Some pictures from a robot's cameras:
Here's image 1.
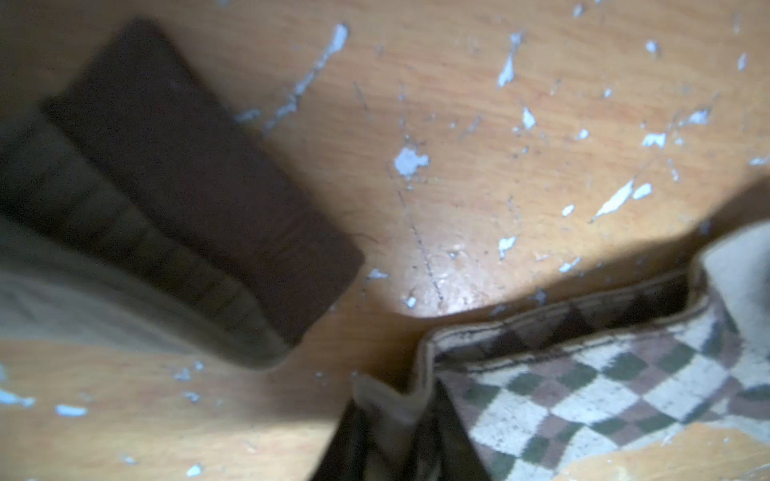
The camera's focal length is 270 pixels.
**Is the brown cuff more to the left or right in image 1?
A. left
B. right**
A. left

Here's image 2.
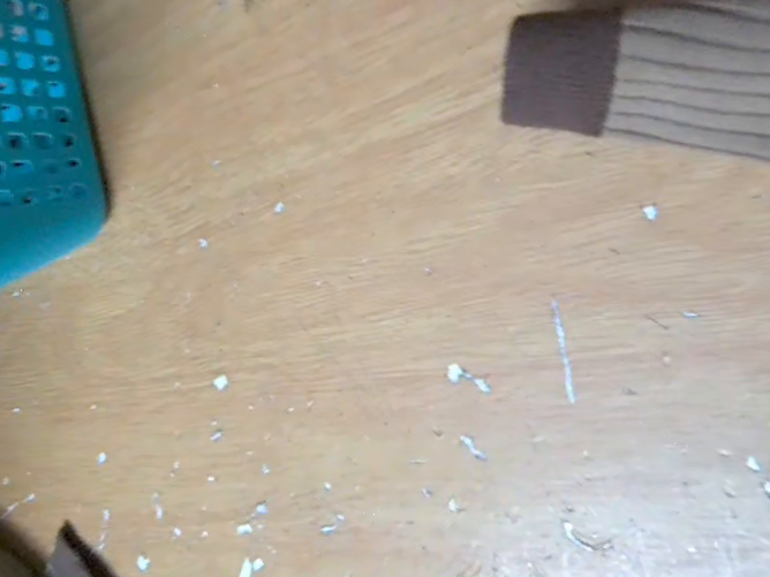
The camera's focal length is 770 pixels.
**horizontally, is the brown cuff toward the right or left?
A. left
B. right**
B. right

